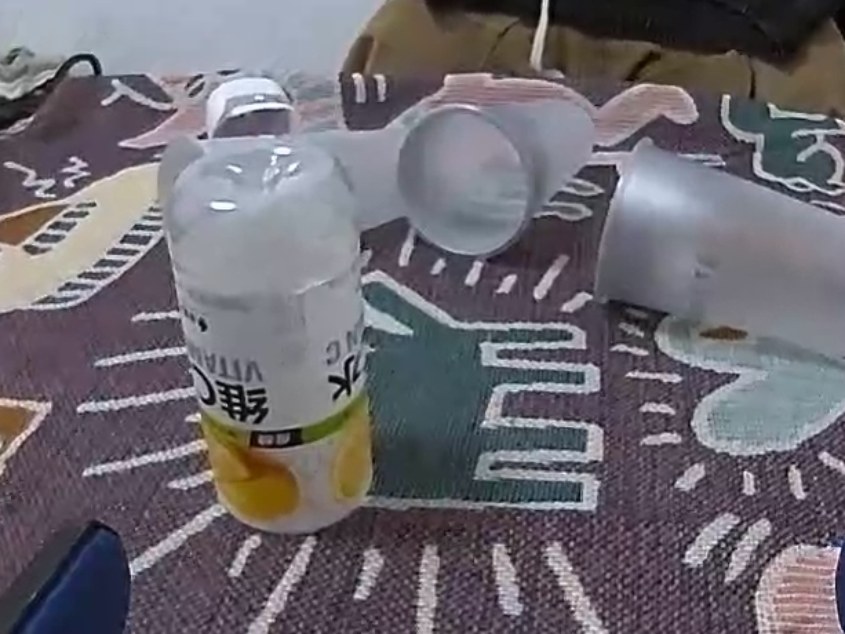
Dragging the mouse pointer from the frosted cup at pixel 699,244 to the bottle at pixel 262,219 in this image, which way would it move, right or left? left
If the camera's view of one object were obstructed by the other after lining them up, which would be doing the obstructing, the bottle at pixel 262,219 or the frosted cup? the bottle
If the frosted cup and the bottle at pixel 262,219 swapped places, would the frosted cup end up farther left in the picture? yes
